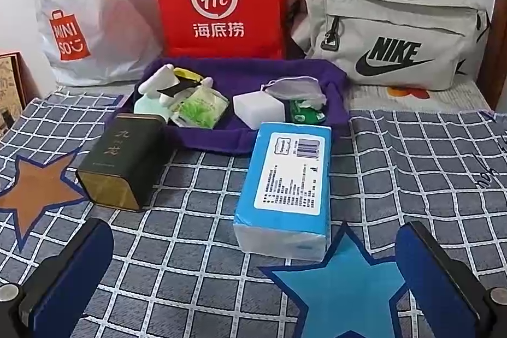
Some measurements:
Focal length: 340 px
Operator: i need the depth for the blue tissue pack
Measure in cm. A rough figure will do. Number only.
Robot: 31
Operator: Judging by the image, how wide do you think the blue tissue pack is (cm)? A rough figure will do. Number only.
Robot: 9
